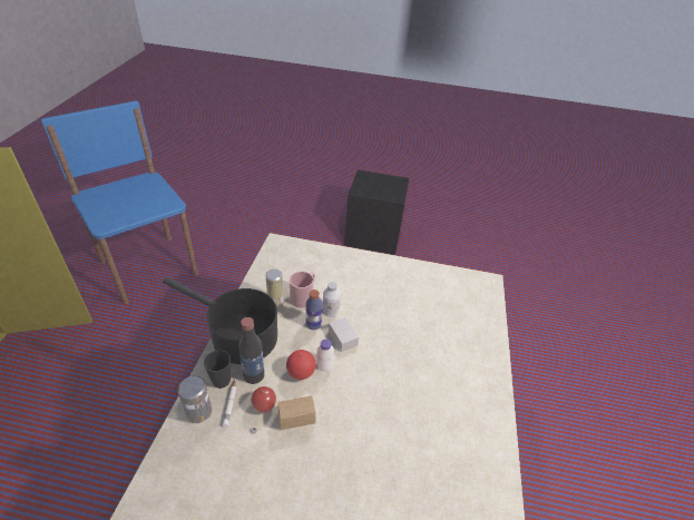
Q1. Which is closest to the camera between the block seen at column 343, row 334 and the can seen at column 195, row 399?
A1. can

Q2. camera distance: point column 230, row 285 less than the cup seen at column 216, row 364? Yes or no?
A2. No.

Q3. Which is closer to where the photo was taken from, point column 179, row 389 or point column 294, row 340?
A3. point column 179, row 389

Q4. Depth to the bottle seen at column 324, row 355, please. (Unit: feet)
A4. 4.1

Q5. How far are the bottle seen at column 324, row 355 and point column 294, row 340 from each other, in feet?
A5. 0.5

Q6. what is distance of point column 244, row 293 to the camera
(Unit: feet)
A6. 4.5

